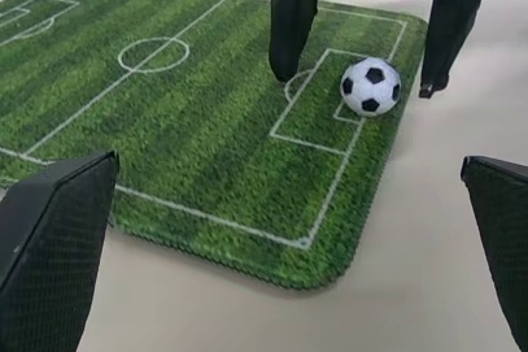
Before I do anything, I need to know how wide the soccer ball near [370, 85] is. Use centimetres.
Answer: 2.3
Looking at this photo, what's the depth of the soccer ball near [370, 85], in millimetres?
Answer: 192
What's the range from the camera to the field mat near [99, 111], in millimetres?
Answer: 204
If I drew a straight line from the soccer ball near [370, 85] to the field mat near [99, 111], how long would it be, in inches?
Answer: 4.2
